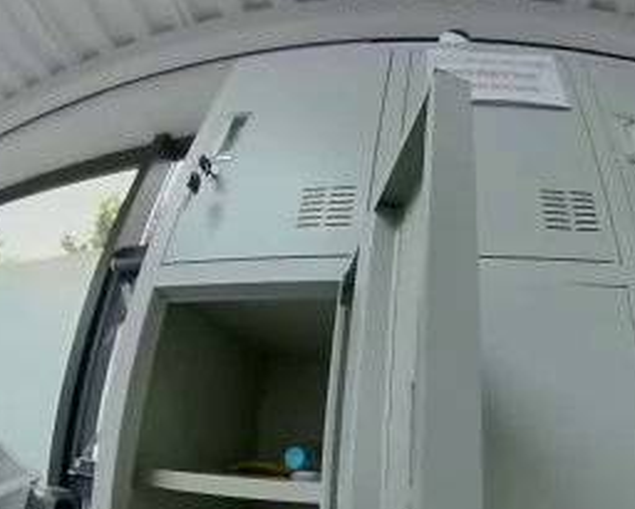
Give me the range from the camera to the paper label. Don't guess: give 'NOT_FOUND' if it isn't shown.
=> 52.8 centimeters.
